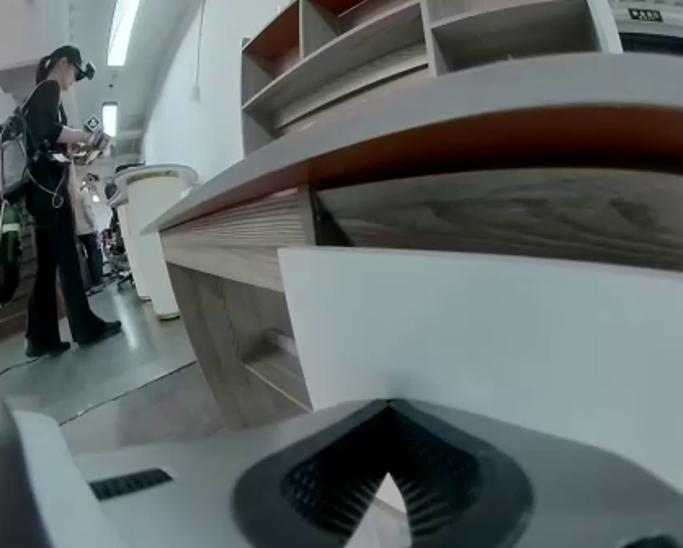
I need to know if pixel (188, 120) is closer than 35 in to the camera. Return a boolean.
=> False
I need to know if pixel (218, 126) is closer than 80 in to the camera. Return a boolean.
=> True
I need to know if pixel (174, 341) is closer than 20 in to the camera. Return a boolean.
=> False
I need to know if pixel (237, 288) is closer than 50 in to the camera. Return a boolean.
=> True
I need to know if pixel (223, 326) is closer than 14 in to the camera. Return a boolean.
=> False
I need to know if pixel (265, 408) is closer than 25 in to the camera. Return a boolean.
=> False
